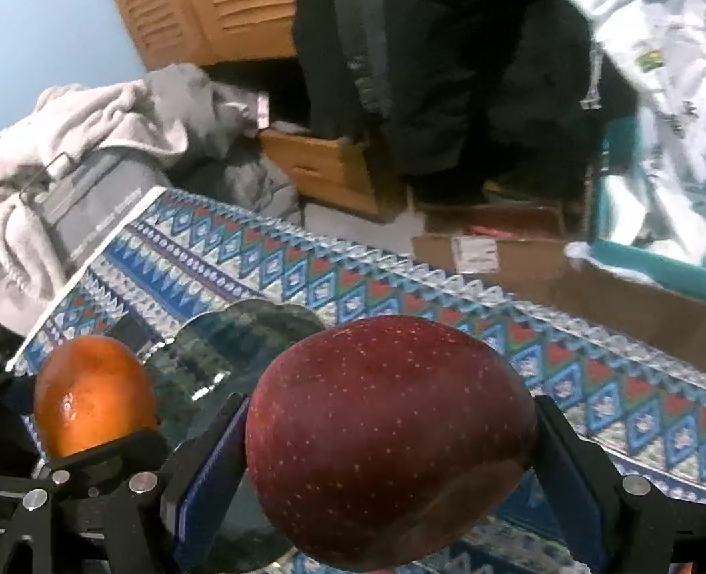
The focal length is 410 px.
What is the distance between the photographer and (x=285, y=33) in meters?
0.664

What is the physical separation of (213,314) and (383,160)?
0.582 meters

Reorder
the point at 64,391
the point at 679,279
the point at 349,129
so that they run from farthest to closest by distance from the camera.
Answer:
the point at 349,129 > the point at 679,279 > the point at 64,391

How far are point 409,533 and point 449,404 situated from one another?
0.034m

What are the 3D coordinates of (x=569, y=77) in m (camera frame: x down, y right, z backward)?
(-0.265, 0.263, -0.415)

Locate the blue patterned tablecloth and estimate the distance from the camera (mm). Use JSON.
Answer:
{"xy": [675, 397], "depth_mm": 235}

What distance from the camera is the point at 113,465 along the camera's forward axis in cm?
11.9

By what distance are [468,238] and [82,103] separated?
716 mm

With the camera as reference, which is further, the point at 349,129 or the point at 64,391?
the point at 349,129

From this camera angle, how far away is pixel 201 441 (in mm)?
91

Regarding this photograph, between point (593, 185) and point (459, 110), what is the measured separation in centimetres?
20.3

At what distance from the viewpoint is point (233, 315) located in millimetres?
412

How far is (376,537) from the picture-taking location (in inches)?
3.15

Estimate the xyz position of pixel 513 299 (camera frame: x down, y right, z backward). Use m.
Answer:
(0.010, 0.132, -0.322)

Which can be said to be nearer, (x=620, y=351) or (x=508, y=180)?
(x=620, y=351)

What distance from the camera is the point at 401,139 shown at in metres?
0.535

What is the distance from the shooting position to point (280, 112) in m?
0.996

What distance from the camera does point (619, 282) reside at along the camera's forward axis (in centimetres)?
40.3
